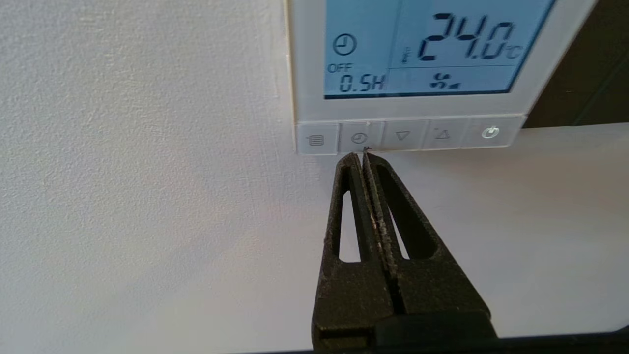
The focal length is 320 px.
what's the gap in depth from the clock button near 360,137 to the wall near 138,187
Around 34 millimetres.
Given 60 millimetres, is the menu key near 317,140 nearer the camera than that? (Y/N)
N.
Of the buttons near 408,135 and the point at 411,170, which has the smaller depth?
The buttons near 408,135.
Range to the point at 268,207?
Around 164 millimetres.
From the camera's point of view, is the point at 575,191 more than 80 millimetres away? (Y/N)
Y.
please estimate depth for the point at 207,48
Around 104 millimetres.
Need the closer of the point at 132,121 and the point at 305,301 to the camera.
The point at 132,121.
